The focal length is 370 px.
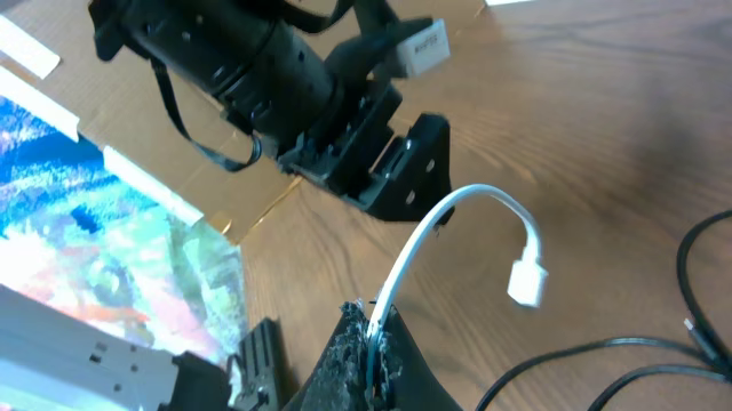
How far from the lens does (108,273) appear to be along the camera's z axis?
842mm

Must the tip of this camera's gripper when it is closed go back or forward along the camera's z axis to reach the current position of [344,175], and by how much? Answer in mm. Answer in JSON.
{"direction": "forward", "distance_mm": 100}

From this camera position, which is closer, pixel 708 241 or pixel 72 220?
pixel 708 241

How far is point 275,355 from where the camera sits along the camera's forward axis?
19.54 inches

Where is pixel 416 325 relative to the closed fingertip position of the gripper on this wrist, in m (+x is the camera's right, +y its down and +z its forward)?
(0.059, 0.098, 0.306)

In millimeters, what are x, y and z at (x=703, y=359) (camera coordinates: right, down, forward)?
(221, 101, 238)

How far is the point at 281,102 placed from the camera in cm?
18.8

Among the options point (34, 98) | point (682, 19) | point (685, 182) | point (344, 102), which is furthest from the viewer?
point (34, 98)

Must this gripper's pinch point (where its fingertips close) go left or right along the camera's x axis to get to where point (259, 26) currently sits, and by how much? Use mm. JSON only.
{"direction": "left", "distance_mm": 47}

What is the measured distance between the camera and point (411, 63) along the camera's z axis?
0.227 meters

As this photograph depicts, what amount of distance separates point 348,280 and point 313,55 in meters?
0.380

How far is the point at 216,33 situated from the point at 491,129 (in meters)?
0.454

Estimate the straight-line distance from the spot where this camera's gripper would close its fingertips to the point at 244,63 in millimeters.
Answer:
137

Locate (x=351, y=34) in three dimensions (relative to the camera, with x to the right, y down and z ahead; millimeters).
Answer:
(-23, -362, 791)

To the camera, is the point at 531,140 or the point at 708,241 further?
the point at 531,140

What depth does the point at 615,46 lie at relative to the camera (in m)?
0.484

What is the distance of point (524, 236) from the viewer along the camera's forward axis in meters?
0.387

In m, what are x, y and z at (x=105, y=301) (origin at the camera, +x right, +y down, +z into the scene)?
(-0.602, 0.231, 0.862)

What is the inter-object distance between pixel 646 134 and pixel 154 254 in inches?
36.72

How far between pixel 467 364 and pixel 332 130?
0.256 metres

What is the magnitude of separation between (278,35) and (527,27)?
2.085 ft

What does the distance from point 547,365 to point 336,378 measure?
11.72 inches

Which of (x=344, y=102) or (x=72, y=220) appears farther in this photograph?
(x=72, y=220)

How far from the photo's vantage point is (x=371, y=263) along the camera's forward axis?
0.520m

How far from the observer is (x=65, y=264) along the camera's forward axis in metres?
0.805

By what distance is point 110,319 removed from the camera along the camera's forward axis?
0.882 meters

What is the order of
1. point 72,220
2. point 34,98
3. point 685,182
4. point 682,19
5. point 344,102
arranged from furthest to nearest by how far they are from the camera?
1. point 72,220
2. point 34,98
3. point 682,19
4. point 685,182
5. point 344,102
